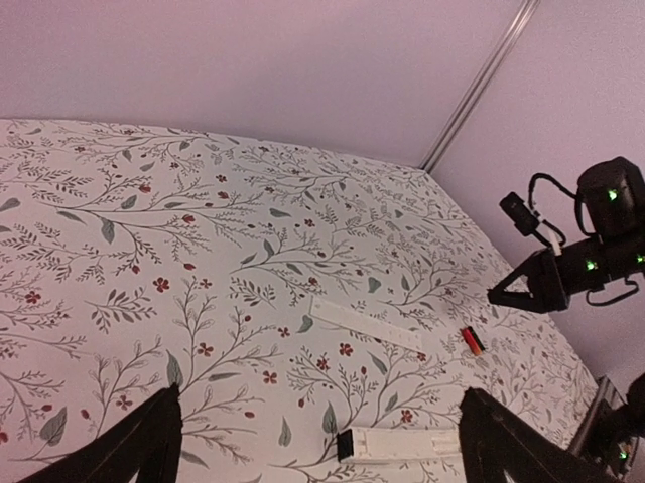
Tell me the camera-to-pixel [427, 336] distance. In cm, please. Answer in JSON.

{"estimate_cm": 41.5}

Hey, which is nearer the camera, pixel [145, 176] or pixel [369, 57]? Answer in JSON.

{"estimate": "pixel [145, 176]"}

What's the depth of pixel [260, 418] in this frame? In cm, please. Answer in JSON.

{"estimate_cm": 25.4}

